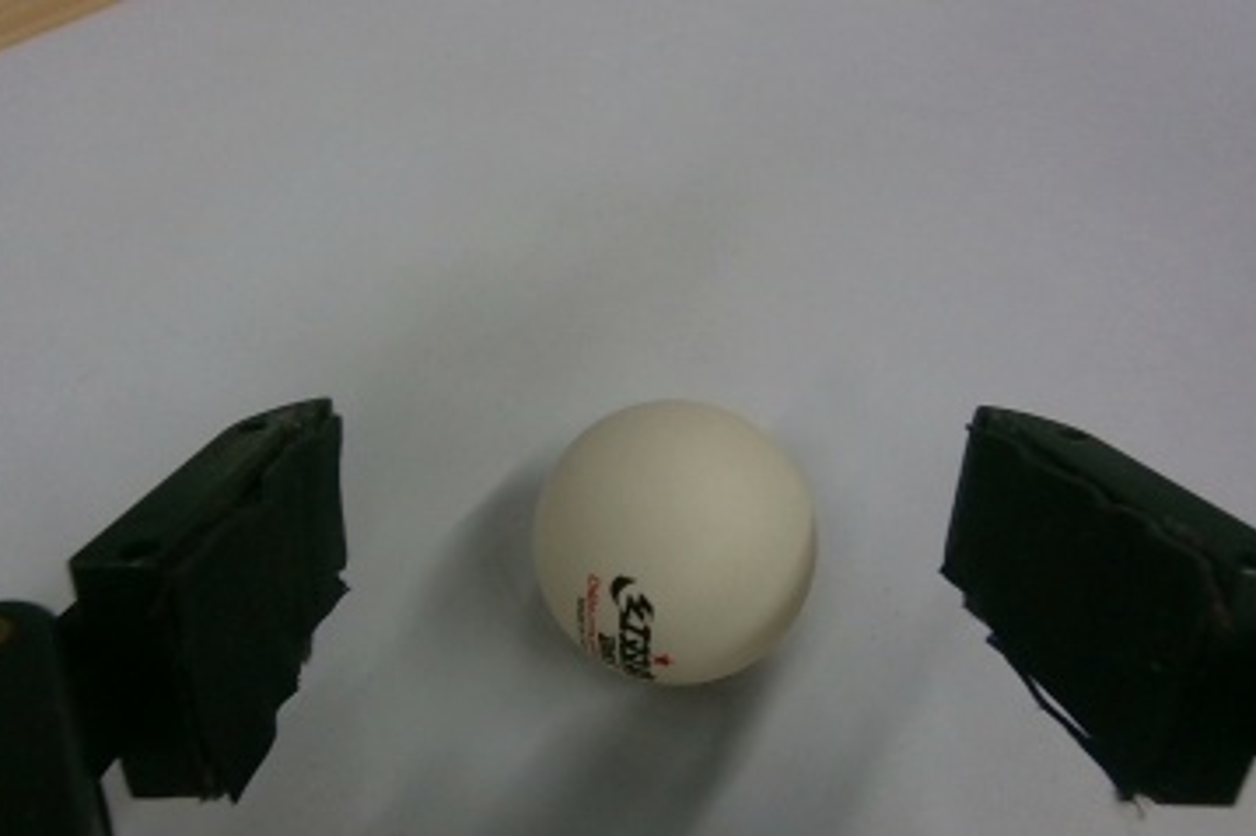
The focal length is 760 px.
### Find the depth of the ball. (in cm) Format: JSON
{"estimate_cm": 9.2}

### How far should the jaws open to grab the ball? (in cm) Format: JSON
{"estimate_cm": 3.6}

